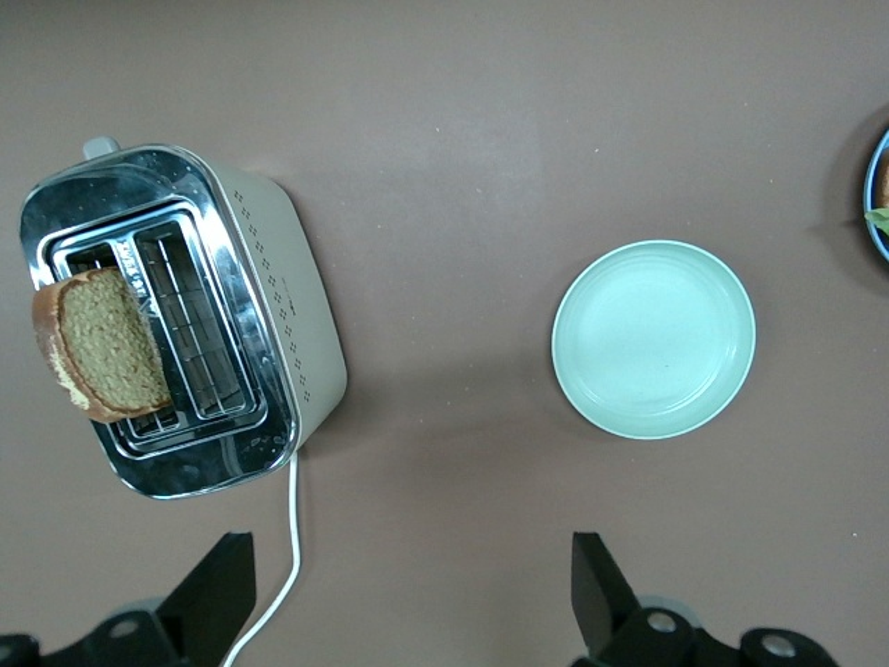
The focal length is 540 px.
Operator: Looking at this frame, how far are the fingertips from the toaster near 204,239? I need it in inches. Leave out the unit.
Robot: 11.4
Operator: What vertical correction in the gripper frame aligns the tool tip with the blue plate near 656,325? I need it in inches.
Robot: 1.7 up
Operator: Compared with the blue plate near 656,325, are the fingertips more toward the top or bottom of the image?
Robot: Bottom.
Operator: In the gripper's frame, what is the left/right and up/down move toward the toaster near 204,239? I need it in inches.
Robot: 6.2 left / 4.4 up
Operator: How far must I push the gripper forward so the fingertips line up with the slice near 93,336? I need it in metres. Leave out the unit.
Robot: 0.198
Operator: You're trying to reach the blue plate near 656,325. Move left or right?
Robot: right
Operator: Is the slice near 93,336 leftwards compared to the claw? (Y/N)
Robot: Y.
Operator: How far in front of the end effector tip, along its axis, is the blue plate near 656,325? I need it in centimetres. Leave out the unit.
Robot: 38.5
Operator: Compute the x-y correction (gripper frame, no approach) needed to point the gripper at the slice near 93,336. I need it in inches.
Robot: 9.0 left / 1.8 up
